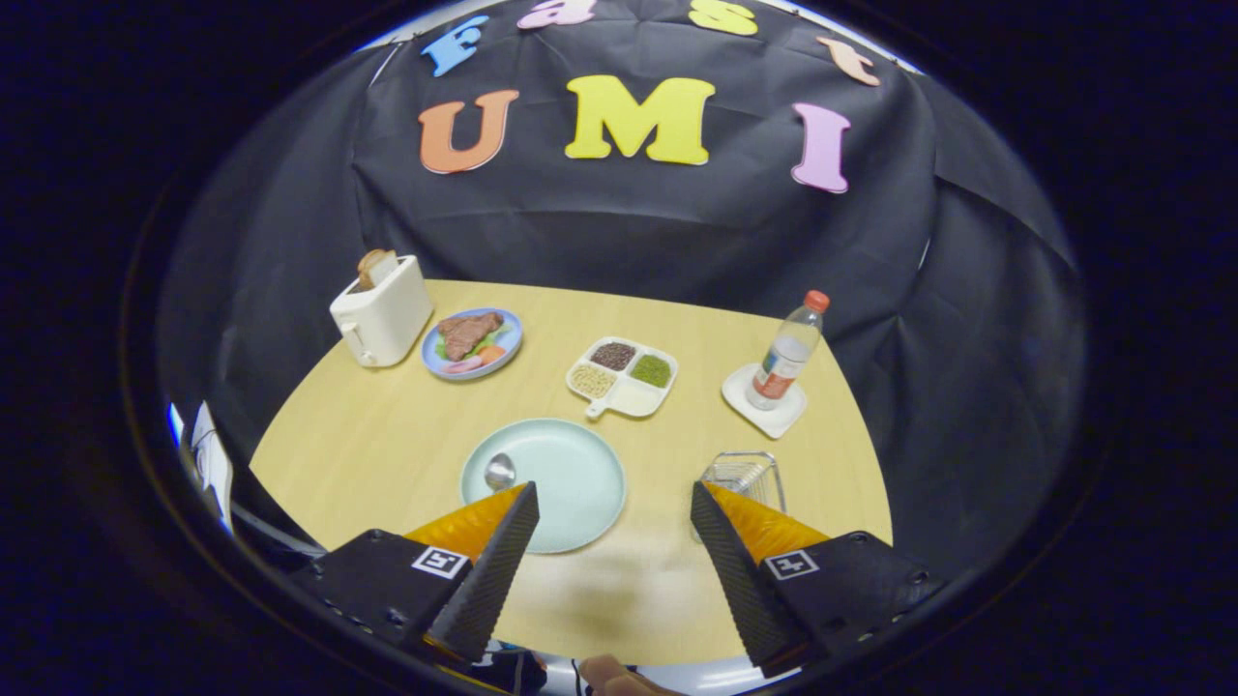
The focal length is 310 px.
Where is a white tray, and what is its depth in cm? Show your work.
Location: (633, 396)
Opposite edges: (572, 367), (667, 397)
Span in pixels = sqrt((667 - 572)**2 + (397 - 367)**2) = 100 px
Real span ~ 16.2 cm
Distance = focal length * real span / span in pixels = 310 * 16.2 / 100 = 50.2 cm
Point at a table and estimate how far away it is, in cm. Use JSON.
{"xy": [387, 435], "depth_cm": 35.3}
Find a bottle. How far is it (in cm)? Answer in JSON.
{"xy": [788, 353], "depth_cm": 38.1}
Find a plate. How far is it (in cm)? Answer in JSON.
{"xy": [571, 474], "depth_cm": 35.7}
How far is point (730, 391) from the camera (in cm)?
47.9
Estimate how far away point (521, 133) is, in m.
0.528
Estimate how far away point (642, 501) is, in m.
0.339
